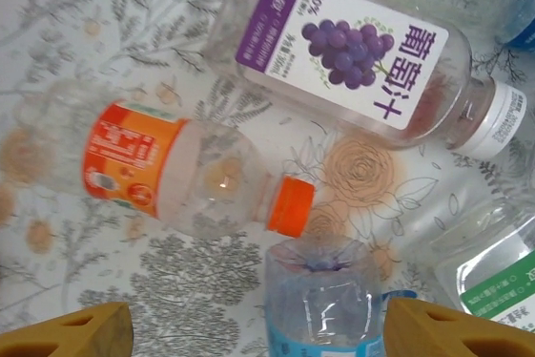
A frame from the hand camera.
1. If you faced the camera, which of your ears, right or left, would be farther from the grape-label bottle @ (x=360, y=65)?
right
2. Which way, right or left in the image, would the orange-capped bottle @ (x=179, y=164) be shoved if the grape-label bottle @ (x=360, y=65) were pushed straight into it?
left
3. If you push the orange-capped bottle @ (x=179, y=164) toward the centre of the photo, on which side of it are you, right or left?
left
